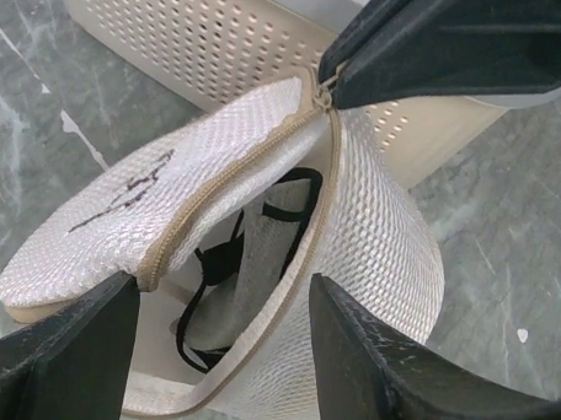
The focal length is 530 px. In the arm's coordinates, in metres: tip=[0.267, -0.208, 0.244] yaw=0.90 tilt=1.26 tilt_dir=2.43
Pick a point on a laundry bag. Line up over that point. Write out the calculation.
Laundry bag: at (366, 230)
Where the gripper would land: (199, 370)
Gap right in the picture ≈ 0.051 m
Gap up in the picture ≈ 0.029 m
Picture right, in the arm's axes = (cos(yaw), sin(yaw)) = (cos(0.90), sin(0.90)) = (0.622, 0.783)
Picture up, in the arm's axes = (-sin(yaw), cos(yaw)) = (-0.783, 0.622)
Move = gap right × picture right + gap up × picture up = 0.051 × (0.622, 0.783) + 0.029 × (-0.783, 0.622) = (0.009, 0.058) m
New position = tip + move = (0.267, -0.208) + (0.009, 0.058) = (0.276, -0.150) m
Length of the move = √(0.009² + 0.058²) = 0.059 m
Already lined up (within 0.02 m)? 0.059 ≥ 0.02, so no
